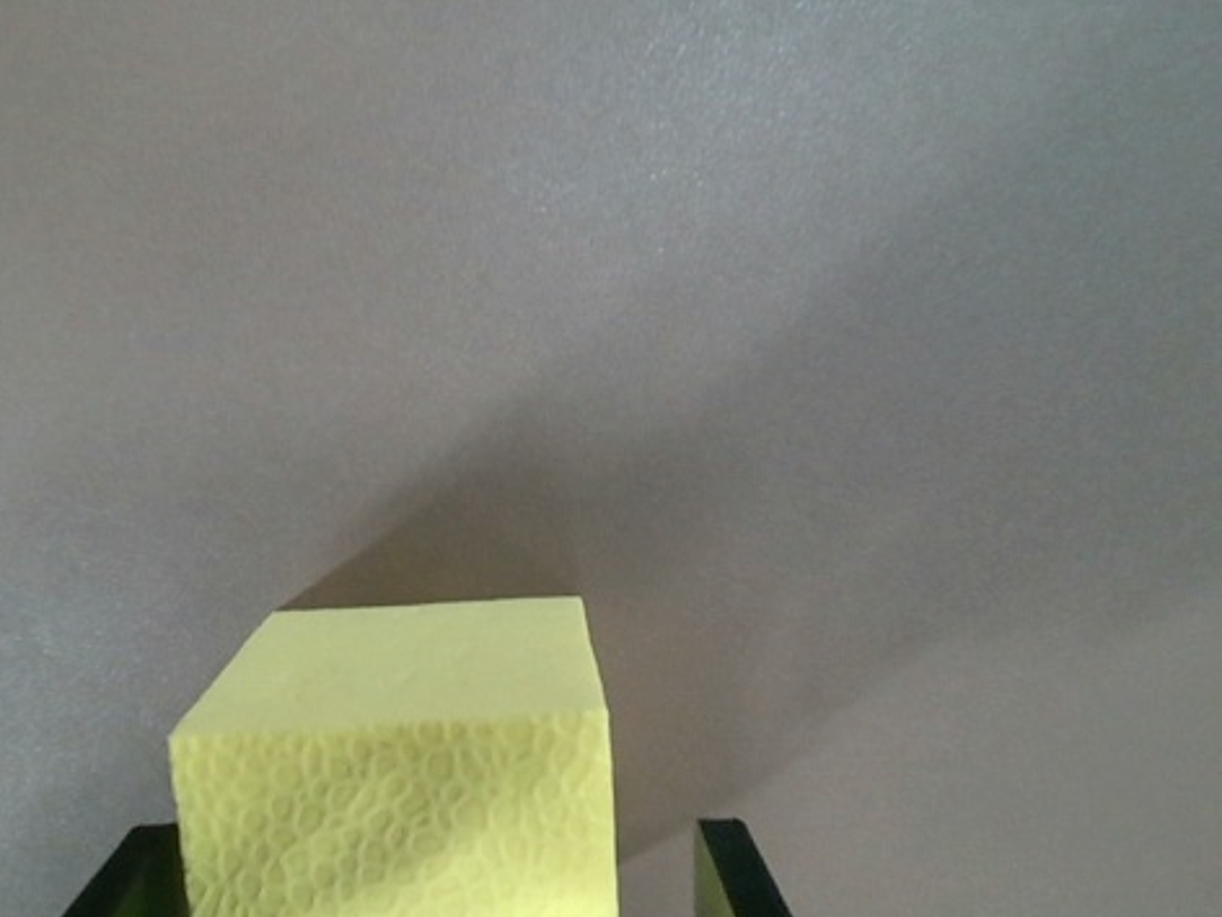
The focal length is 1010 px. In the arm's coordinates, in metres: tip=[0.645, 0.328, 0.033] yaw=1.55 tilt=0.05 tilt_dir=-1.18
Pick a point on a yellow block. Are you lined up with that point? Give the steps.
Yellow block: pixel (407, 861)
Where the gripper would land: (439, 851)
Offset right in the image ≈ -0.001 m
Offset up in the image ≈ 0.012 m
Image right, in the arm's axes = (cos(yaw), sin(yaw)) = (cos(1.55), sin(1.55)) = (0.021, 1.000)
Image up, in the arm's axes = (-sin(yaw), cos(yaw)) = (-1.000, 0.021)
Move = offset right * image right + offset up * image up = -0.001 * (0.021, 1.000) + 0.012 * (-1.000, 0.021) = (-0.012, -0.001) m
Target = tip + move = (0.645, 0.328) + (-0.012, -0.001) = (0.633, 0.327) m
Length of the move = sqrt((-0.012)^2 + (-0.001)^2) = 0.012 m
Lined up (within 0.02 m)? 0.012 < 0.02, so yes
